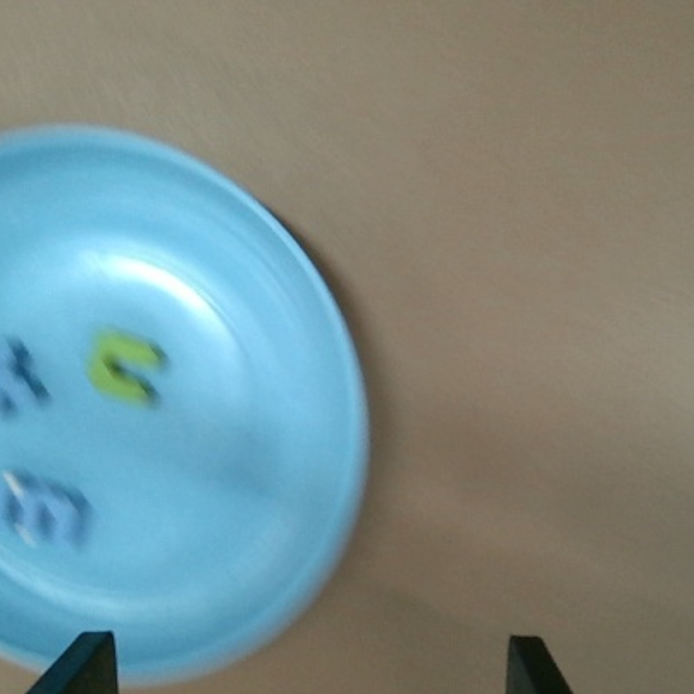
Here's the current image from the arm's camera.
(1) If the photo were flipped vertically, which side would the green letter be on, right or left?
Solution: left
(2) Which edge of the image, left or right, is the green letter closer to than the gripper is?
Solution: left
